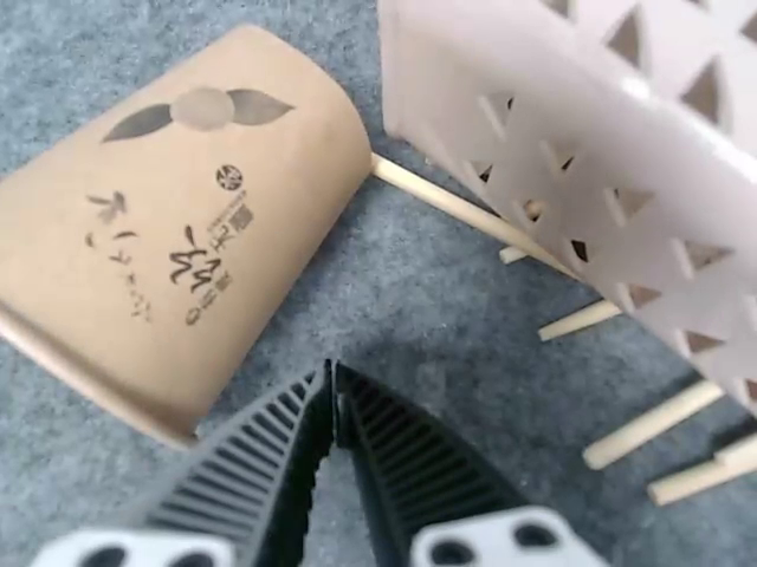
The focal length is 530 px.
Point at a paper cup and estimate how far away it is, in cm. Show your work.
Position in the image: (159, 235)
Endpoints: (55, 374), (277, 38)
Size in the image = √((277 - 55)² + (374 - 38)²) = 403 px
Actual size ≈ 8.7 cm
Depth = focal length · actual size / size in the image = 530 · 8.7 / 403 = 11.4 cm
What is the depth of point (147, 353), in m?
0.10
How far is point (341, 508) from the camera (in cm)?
14.3
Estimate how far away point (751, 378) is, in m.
0.12
